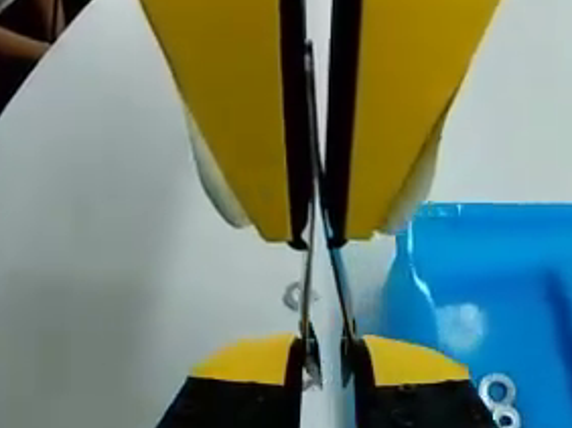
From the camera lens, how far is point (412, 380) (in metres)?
0.086

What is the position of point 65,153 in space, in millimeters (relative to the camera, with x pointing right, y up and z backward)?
(-142, 34, -249)

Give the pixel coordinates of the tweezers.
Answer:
(341,287)

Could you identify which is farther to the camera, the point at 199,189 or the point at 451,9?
the point at 199,189

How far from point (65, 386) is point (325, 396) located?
4.57 inches

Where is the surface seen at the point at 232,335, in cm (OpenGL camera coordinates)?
(-2.5, -5.6, -19.1)

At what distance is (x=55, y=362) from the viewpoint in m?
0.173

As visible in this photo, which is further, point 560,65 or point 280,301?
point 560,65

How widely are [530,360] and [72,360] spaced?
0.715 ft

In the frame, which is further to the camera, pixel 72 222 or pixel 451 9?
pixel 72 222

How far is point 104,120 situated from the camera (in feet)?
0.883

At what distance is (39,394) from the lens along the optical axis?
162 millimetres

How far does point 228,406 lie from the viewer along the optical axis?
8.0cm

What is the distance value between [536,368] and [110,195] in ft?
0.802

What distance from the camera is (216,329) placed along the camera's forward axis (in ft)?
0.630

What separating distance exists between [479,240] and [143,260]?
0.165 meters

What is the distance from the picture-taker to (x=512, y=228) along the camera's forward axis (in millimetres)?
182

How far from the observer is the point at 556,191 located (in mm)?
255
